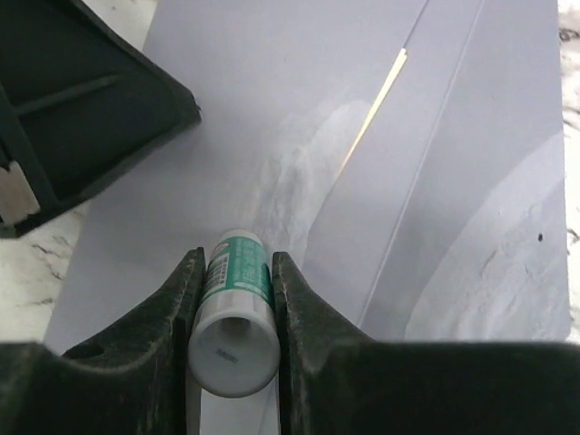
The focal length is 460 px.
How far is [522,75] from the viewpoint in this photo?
0.161 m

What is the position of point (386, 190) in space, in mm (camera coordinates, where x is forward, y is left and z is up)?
(165, -34, 9)

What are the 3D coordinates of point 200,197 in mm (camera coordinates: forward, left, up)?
(170, 33, 7)

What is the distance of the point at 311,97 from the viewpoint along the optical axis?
0.166 metres

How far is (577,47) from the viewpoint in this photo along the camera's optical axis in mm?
159

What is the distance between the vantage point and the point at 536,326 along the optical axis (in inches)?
6.46

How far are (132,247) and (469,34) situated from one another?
14.4 centimetres

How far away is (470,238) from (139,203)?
12.0cm

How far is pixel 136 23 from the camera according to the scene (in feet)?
0.558

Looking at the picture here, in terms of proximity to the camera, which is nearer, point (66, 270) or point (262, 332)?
point (262, 332)

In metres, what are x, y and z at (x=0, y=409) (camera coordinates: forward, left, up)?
(0.037, 0.024, -0.016)

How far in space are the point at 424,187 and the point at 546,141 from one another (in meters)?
0.044

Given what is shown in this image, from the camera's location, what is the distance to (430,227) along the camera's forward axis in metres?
0.165

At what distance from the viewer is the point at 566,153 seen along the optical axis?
16.1 cm

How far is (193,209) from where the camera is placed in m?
0.171

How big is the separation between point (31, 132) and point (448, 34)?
5.39 inches

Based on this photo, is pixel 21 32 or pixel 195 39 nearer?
pixel 21 32

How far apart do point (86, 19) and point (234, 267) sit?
0.078 metres

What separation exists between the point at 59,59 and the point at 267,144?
0.075 metres

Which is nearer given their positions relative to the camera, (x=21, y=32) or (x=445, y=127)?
(x=21, y=32)

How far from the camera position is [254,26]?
167 mm
